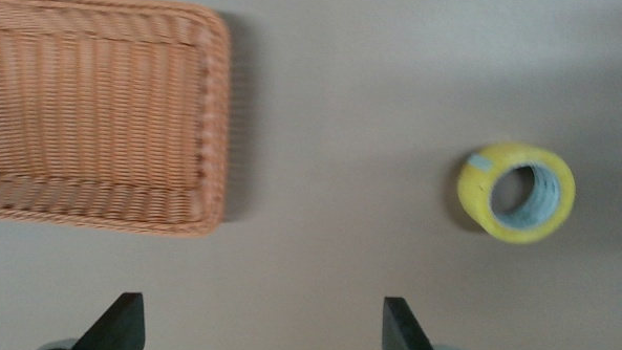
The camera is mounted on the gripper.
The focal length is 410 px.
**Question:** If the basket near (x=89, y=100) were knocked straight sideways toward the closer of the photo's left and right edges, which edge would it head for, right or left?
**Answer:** Left.

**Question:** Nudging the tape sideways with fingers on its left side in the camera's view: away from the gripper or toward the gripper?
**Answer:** Away from the gripper.

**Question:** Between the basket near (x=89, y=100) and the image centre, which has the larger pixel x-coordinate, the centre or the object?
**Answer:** The centre.

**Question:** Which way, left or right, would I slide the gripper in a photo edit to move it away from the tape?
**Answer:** Left.

